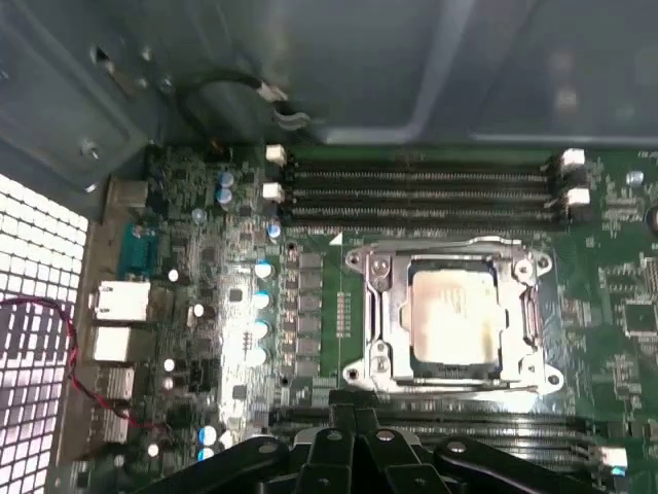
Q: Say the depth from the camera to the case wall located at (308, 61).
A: 16.6 centimetres
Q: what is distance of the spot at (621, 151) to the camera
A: 21.8 centimetres
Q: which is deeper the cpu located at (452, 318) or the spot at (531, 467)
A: the cpu located at (452, 318)
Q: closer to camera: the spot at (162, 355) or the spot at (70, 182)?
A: the spot at (70, 182)
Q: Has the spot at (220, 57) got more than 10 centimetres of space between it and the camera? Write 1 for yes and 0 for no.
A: 1
